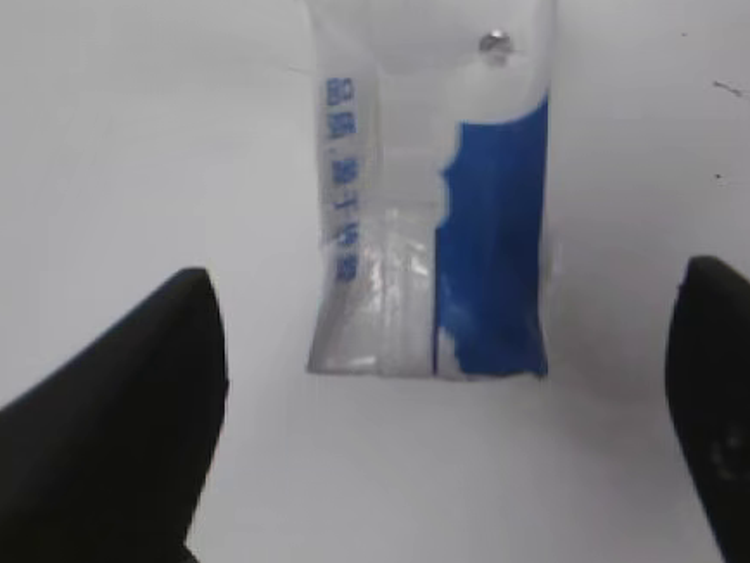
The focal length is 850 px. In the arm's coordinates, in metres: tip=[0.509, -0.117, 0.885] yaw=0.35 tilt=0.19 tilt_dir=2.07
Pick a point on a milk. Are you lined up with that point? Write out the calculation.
Milk: at (429, 163)
Spot straight below the gripper: (450, 334)
Gap right in the image ≈ -0.003 m
Gap up in the image ≈ 0.024 m
Image right, in the arm's axes = (cos(yaw), sin(yaw)) = (cos(0.35), sin(0.35)) = (0.939, 0.343)
Image up, in the arm's axes = (-sin(yaw), cos(yaw)) = (-0.343, 0.939)
Move = gap right × image right + gap up × image up = -0.003 × (0.939, 0.343) + 0.024 × (-0.343, 0.939) = (-0.011, 0.022) m
Goal = tip + move = (0.509, -0.117) + (-0.011, 0.022) = (0.498, -0.095) m
Length of the move = √((-0.011)² + 0.022²) = 0.025 m
Lined up (within 0.02 m)? 0.025 ≥ 0.02, so no
